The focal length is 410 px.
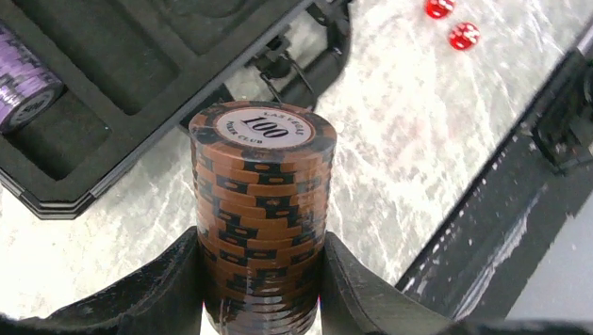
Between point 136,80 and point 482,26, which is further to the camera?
point 482,26

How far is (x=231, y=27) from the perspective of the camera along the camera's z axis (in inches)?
10.06

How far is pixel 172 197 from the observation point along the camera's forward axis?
0.281 meters

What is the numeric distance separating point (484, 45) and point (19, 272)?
0.425 meters

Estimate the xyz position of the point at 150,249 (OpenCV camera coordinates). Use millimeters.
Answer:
(-101, 57, 274)

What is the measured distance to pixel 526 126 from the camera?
417 millimetres

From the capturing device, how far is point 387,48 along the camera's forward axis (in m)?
0.354

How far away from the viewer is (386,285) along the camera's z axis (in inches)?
3.64

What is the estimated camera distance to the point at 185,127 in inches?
9.51

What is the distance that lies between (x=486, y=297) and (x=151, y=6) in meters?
0.377

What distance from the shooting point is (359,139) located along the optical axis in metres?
0.342

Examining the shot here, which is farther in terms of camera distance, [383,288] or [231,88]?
[231,88]

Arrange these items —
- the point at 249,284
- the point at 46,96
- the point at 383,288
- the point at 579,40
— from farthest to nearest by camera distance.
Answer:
1. the point at 579,40
2. the point at 46,96
3. the point at 249,284
4. the point at 383,288

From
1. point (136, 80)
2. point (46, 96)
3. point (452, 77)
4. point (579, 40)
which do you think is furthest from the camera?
point (579, 40)

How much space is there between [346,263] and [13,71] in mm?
182

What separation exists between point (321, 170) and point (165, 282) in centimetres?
4.6

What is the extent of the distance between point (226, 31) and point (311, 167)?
0.594 ft

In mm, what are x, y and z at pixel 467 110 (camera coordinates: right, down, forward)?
(160, -53, 389)

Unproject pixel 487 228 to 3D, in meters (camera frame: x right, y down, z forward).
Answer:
(0.184, 0.059, 0.394)

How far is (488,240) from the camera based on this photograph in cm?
39.4

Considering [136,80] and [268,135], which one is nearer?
[268,135]

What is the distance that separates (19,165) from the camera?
0.661ft

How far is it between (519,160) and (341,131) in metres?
0.204
